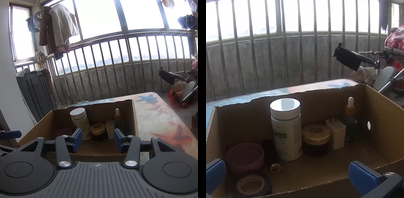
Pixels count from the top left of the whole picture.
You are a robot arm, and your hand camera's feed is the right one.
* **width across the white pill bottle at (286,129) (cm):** 5.0
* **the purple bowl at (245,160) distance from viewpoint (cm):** 34.2
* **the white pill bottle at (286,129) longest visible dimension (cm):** 11.5
